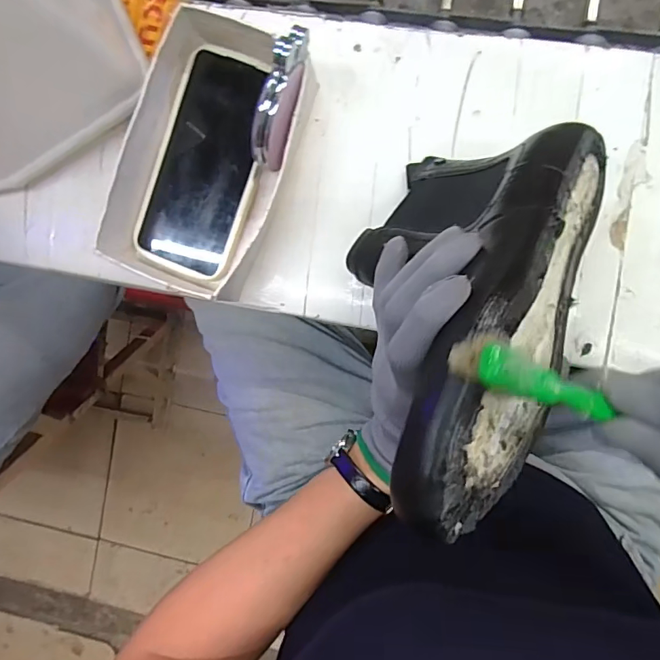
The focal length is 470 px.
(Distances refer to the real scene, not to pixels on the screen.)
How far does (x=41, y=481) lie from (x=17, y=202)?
1.07 meters

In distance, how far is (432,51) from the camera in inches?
14.08

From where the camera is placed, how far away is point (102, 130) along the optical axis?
1.199 feet

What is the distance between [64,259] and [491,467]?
380 mm

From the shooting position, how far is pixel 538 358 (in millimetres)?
212

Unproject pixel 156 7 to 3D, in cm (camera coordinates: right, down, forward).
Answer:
(-13.3, -24.7, 36.2)

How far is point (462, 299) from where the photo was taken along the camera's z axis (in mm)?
196

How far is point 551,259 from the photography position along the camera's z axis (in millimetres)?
222

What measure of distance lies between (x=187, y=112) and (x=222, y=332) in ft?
0.70

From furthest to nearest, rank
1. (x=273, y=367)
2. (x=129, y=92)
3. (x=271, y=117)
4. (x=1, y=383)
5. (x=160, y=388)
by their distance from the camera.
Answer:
(x=160, y=388) > (x=1, y=383) > (x=273, y=367) > (x=129, y=92) > (x=271, y=117)

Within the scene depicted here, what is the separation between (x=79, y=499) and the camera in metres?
1.29

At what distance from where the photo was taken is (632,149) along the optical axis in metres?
0.35

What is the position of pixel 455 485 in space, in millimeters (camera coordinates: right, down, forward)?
(50, 62, 189)

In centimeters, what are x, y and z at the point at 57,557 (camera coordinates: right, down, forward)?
(-76.1, 63.4, 131.6)

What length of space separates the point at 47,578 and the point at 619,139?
5.333 ft

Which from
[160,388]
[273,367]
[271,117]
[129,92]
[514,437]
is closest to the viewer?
[514,437]

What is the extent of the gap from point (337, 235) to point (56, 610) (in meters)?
1.51

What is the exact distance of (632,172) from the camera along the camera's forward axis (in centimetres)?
34.6

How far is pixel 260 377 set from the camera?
47.6 cm

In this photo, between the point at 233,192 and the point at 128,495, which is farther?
the point at 128,495

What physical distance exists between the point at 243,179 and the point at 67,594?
146.2 centimetres

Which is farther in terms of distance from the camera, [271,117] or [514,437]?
[271,117]

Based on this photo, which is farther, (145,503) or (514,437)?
(145,503)
